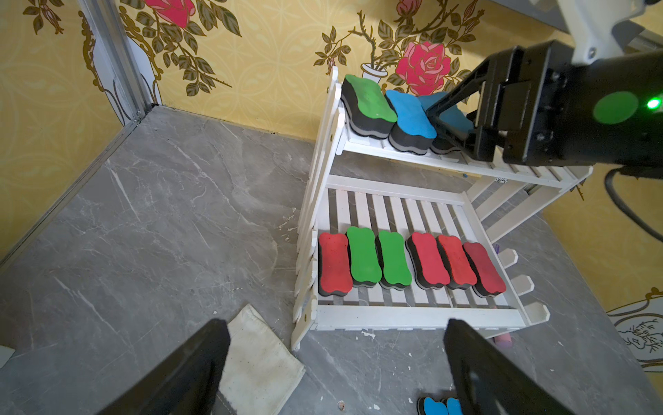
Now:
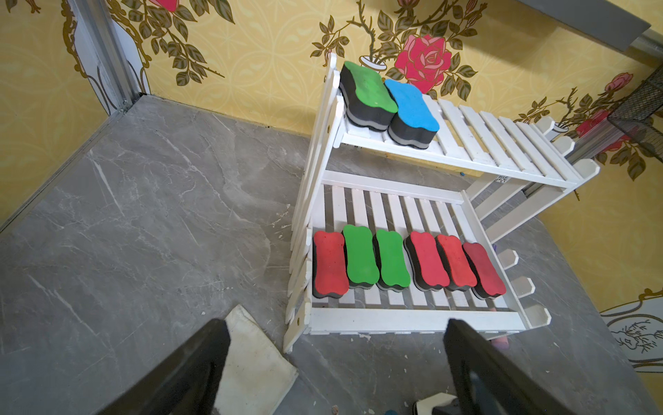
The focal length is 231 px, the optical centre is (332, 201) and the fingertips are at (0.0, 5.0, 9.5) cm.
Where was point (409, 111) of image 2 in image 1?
[408, 119]
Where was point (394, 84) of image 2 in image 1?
[393, 95]
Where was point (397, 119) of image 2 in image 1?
[396, 128]
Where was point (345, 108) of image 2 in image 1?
[347, 118]
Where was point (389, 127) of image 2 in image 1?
[389, 135]
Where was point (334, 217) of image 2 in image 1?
[338, 219]
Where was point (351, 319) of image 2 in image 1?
[355, 315]
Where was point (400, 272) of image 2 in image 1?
[402, 271]
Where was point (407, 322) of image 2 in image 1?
[409, 319]
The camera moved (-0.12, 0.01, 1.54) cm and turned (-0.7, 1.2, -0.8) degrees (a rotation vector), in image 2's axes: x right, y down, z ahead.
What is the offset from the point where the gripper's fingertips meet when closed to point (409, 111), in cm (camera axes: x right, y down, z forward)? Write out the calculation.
Same point in image 1: (408, 119)
Lens distortion: small
Corrected for the turn = (408, 119) rotated by (0.7, -1.2, 0.8) degrees = (404, 117)
Parallax in y = 117 - 111 = 6 px, too small to triangulate
Depth by eye ≈ 19.4 cm
Right of the camera ≈ 6.5 cm
Down from the camera ≈ -7.1 cm
Offset = (right, down, depth) - fingertips = (6.5, -7.1, 19.4) - (0.0, 5.0, 9.5) = (6.5, -12.1, 9.9) cm
Between the fingers? no
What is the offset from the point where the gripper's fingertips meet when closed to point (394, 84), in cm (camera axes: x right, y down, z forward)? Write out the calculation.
Same point in image 1: (393, 95)
Lens distortion: small
Corrected for the turn = (393, 95) rotated by (0.7, -1.2, 0.8) degrees = (390, 93)
Parallax in y = 93 - 84 = 9 px, too small to triangulate
Depth by eye ≈ 21.7 cm
Right of the camera ≈ 5.7 cm
Down from the camera ≈ -10.2 cm
Offset = (right, down, depth) - fingertips = (5.7, -10.2, 21.7) - (0.0, 5.0, 9.5) = (5.7, -15.2, 12.2) cm
Between the fingers? no
